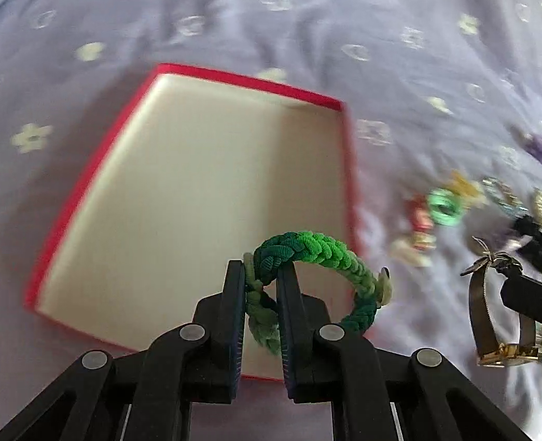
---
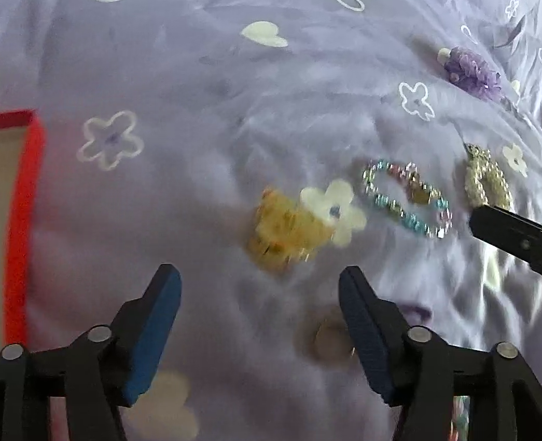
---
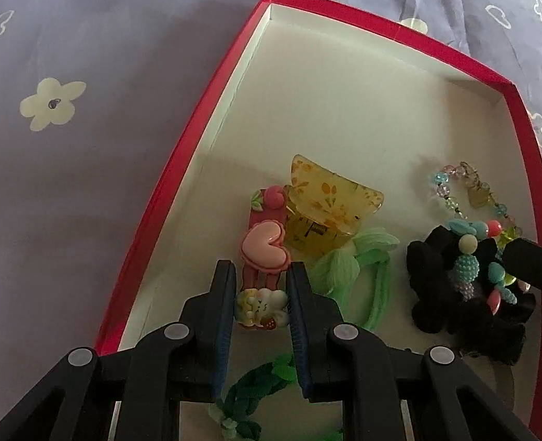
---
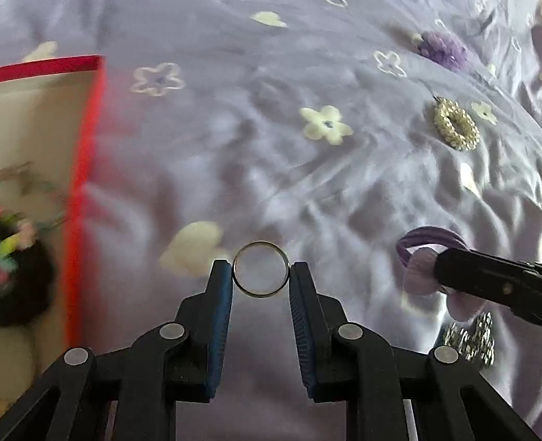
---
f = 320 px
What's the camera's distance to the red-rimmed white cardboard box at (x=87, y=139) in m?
0.178 meters.

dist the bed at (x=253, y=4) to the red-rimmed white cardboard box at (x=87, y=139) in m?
0.247 meters.

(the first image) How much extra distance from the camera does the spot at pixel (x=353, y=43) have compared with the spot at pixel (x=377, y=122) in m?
0.056 meters.

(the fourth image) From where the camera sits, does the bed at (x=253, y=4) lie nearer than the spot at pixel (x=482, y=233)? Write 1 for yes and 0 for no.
0

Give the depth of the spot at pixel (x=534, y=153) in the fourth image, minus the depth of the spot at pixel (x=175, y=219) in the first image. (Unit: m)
0.069 meters.

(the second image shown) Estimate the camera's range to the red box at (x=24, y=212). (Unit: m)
0.134 meters.

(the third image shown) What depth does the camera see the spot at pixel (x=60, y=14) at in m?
0.170 meters.

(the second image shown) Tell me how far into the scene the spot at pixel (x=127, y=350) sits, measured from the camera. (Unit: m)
0.072 meters.

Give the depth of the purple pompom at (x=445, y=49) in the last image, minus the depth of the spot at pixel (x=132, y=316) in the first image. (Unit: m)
0.143 meters.

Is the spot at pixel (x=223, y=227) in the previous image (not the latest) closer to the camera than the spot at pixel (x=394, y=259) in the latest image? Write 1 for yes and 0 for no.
1

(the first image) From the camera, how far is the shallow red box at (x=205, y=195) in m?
0.260 meters.

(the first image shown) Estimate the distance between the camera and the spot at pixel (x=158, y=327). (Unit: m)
0.193 meters.

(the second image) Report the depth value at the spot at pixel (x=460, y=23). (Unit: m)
0.366 meters.

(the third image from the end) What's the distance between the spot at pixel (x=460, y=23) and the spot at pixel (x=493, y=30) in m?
0.083 meters.

